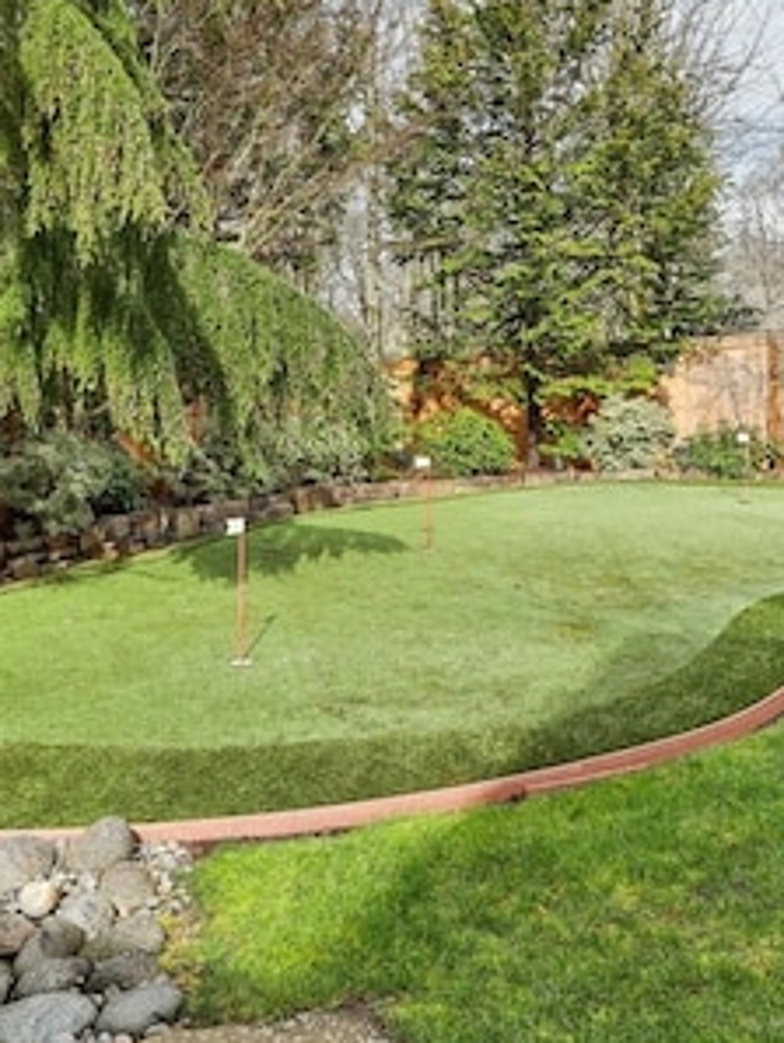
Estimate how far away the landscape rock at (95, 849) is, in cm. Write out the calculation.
Opposite edges: (63, 863), (135, 830)
Actual span ≈ 21.7 cm
Apparent span = √((135 − 63)² + (863 − 830)²) = 79 px
Focal length ≈ 1010 px
Distance from the camera = focal length × actual span / apparent span = 1010 × 21.7 / 79 = 277.4 cm
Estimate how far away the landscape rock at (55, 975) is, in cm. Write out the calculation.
Opposite edges: (14, 981), (88, 970)
Actual span ≈ 17.0 cm
Apparent span = √((88 − 14)² + (981 − 970)²) = 75 px
Distance from the camera = focal length × actual span / apparent span = 1010 × 17.0 / 75 = 228.9 cm
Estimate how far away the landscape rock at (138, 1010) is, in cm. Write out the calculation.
Opposite edges: (94, 1022), (183, 996)
Actual span ≈ 19.8 cm
Apparent span = √((183 − 94)² + (1022 − 996)²) = 93 px
Distance from the camera = focal length × actual span / apparent span = 1010 × 19.8 / 93 = 215.0 cm
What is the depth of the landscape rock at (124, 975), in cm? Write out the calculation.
Opposite edges: (86, 981), (159, 965)
Actual span ≈ 17.1 cm
Apparent span = √((159 − 86)² + (981 − 965)²) = 75 px
Distance from the camera = focal length × actual span / apparent span = 1010 × 17.1 / 75 = 230.3 cm
